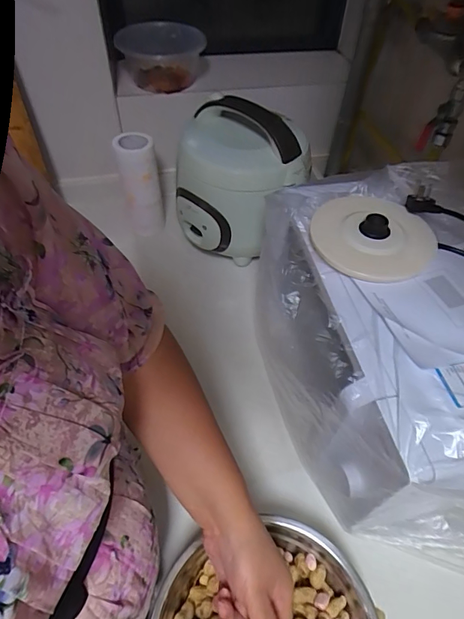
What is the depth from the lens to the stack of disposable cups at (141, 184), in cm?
80.3
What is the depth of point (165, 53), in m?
0.76
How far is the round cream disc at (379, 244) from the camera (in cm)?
50.3
